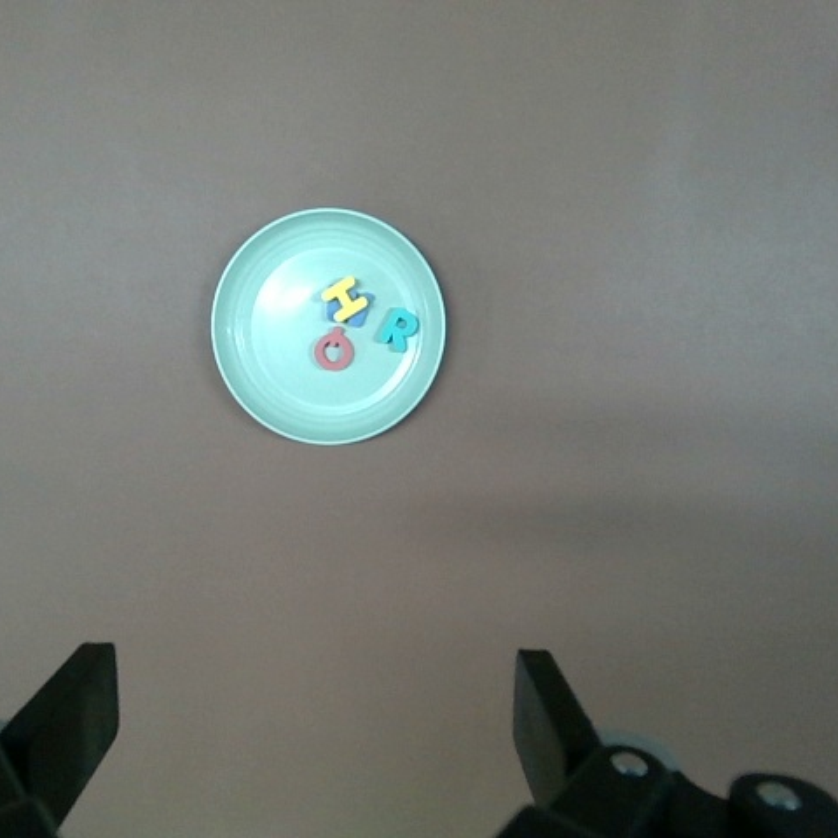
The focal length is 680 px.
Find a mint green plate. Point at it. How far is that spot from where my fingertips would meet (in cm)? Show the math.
Where the fingertips would meet: at (317, 682), depth ≈ 16.4 cm
Mint green plate: at (271, 315), depth ≈ 59.5 cm
Ahead = object depth - fingertip depth = 59.5 - 16.4 = 43.1 cm
Right of the fingertips ≈ -6.7 cm
Down from the fingertips ≈ -16.0 cm
Distance = √(ahead² + right² + down²) = √(43.1² + (-6.7)² + (-16.0)²) = 46.5 cm
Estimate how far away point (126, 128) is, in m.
0.579
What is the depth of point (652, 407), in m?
0.607
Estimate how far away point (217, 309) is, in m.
0.575
